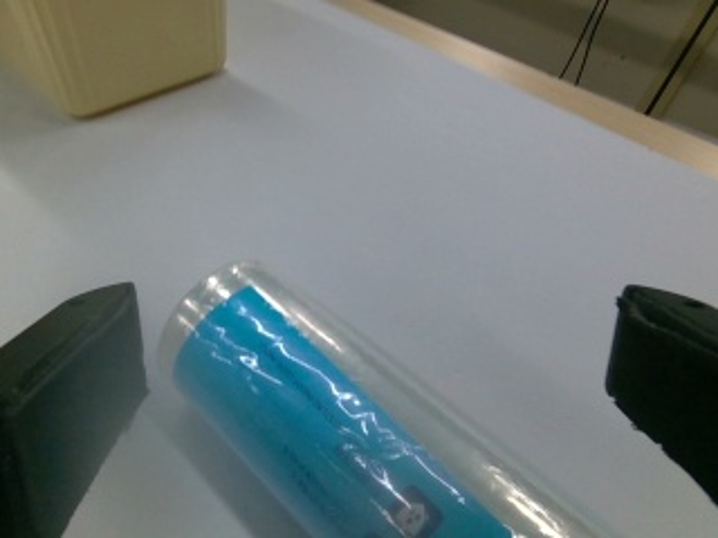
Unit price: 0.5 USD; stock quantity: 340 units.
Tell me the distance from the viewpoint to pixel (x=155, y=77).
Answer:
33.5 cm
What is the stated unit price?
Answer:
The stated unit price is 0.5 USD.
the roll at pixel (x=339, y=413) or pixel (x=252, y=72) nearer to camera
Answer:
the roll at pixel (x=339, y=413)
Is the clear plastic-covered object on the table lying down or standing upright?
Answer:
Lying down
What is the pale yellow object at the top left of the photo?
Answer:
It appears to be the lower part of a pale yellow container with rounded corners.
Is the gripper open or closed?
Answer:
Open
distance from camera to pixel (x=640, y=99)?
Answer:
137.1 cm
